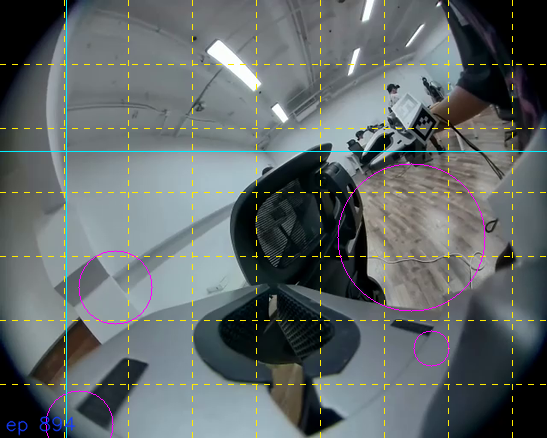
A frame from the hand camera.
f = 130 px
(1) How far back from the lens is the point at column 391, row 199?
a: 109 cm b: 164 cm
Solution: b
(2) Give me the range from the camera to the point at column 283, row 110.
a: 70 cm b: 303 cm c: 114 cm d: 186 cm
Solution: b
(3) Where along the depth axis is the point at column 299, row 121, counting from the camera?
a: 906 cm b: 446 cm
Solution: b
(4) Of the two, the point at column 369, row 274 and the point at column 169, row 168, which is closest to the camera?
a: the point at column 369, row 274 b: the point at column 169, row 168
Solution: a
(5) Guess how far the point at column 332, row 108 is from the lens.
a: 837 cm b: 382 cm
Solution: b
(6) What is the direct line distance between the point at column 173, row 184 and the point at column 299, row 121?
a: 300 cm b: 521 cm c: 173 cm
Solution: b
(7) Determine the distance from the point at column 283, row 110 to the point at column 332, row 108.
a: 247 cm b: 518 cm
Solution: a
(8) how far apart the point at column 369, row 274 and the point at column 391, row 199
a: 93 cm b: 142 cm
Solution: b
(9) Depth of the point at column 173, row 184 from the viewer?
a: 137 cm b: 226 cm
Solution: a
